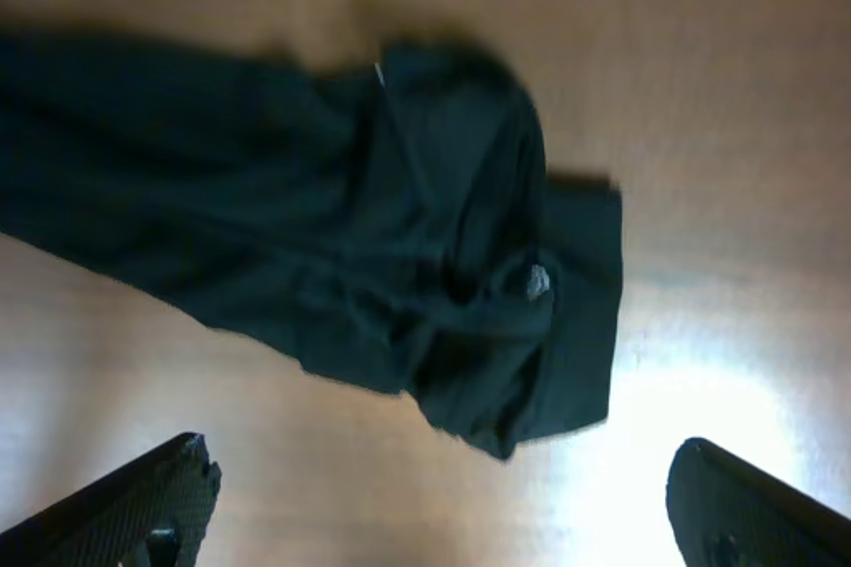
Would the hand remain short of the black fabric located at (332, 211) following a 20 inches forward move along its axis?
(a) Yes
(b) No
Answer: b
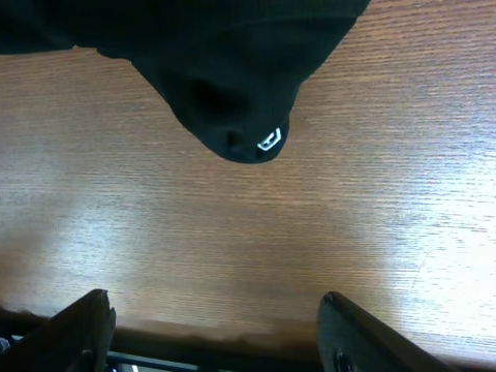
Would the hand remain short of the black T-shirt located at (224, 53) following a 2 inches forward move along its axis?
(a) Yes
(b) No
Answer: a
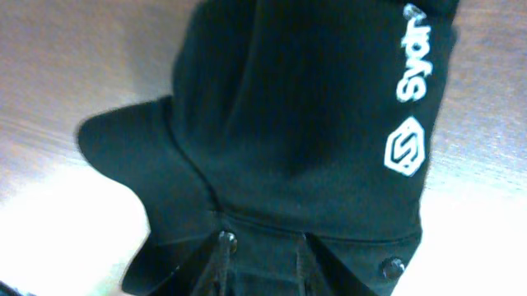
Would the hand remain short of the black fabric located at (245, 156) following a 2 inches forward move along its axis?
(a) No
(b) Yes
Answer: b
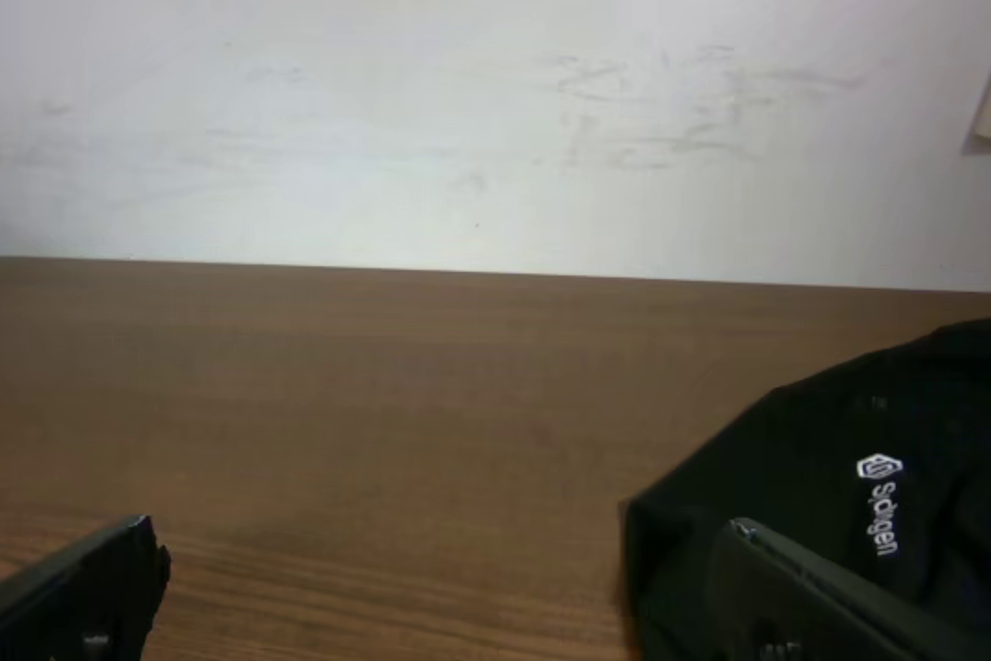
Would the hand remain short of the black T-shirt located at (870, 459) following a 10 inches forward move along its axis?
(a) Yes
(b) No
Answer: b
